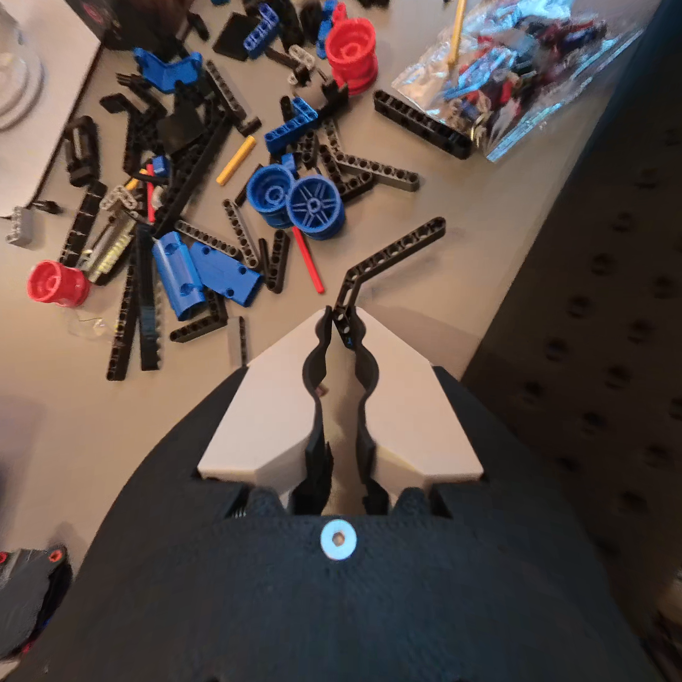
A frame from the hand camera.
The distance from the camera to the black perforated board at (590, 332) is 12 centimetres.
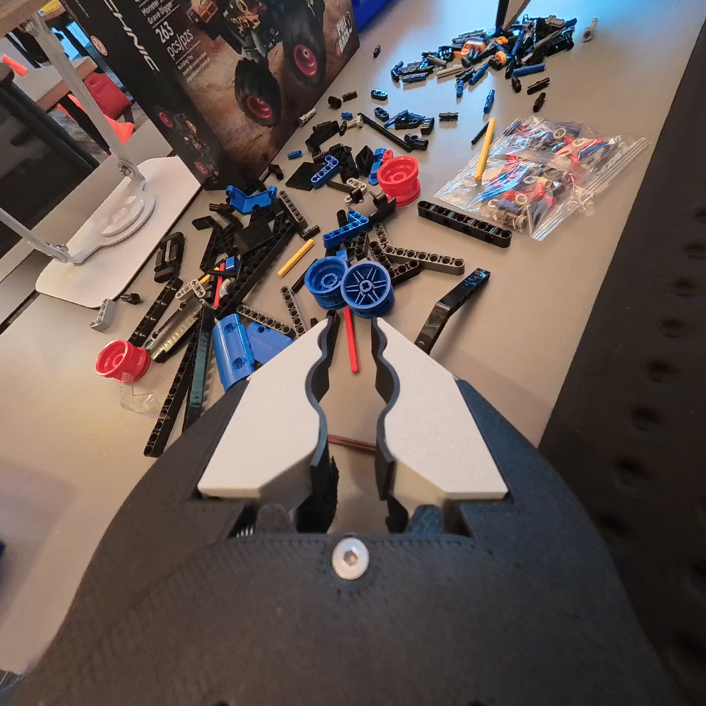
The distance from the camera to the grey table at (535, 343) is 16 centimetres.
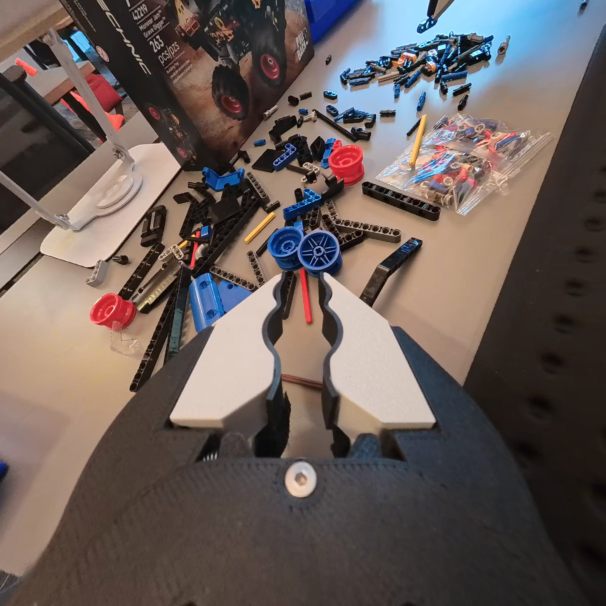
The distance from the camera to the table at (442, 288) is 17 centimetres.
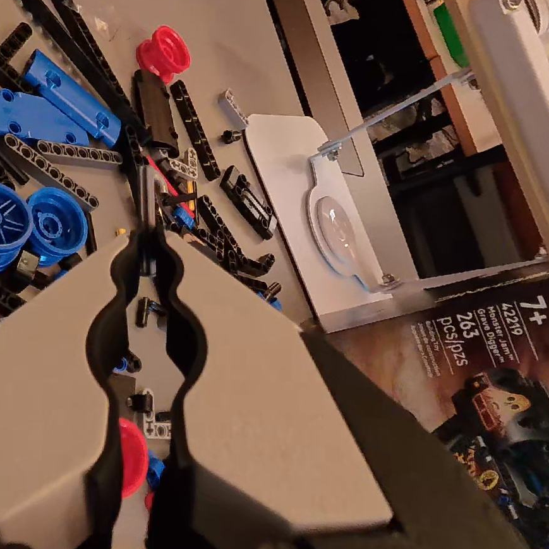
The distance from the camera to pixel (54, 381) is 8 centimetres.
